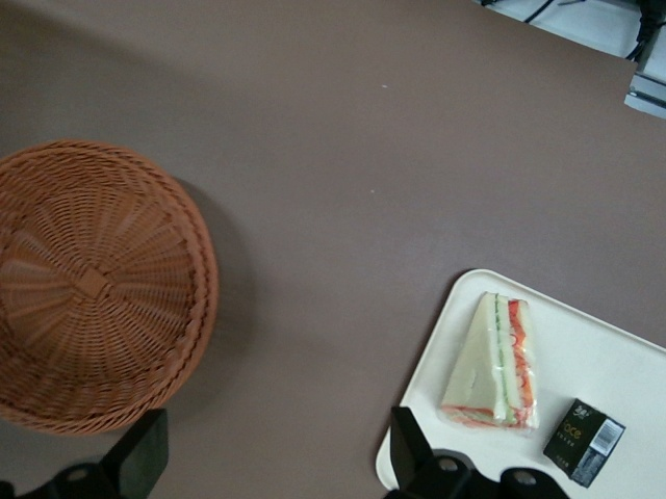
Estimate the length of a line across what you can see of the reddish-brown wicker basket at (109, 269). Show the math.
Real size: about 28.1 cm
Edge pixels: (108, 145), (108, 428)
Size in the image = 428 - 145 = 283 px
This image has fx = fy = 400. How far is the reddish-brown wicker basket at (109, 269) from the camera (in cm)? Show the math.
Depth = focal length * real size / size in the image = 400 * 28.1 / 283 = 39.7 cm
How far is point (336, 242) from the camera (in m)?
0.45
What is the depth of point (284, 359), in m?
0.45
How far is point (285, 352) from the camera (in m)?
0.45
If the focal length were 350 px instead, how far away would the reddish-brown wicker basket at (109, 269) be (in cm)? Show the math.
Depth = focal length * real size / size in the image = 350 * 28.1 / 283 = 34.8 cm
